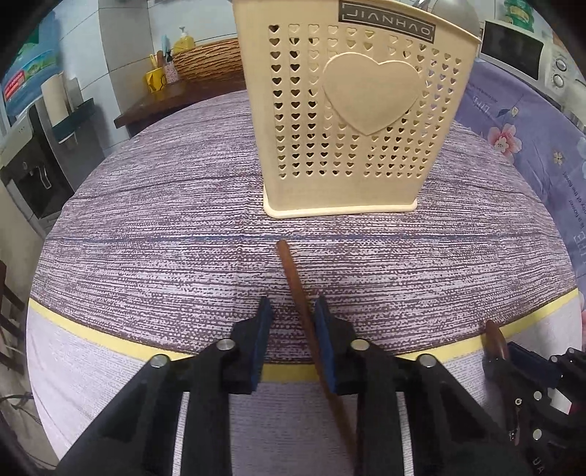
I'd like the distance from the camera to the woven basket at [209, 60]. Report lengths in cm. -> 45.2 centimeters.
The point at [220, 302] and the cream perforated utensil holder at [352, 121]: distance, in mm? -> 131 millimeters.
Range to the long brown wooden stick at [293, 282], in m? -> 0.137 meters.
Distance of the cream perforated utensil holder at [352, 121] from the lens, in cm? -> 10.7 centimeters.
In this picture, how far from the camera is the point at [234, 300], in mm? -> 131 millimeters.
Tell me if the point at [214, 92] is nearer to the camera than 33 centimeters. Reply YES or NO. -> NO.
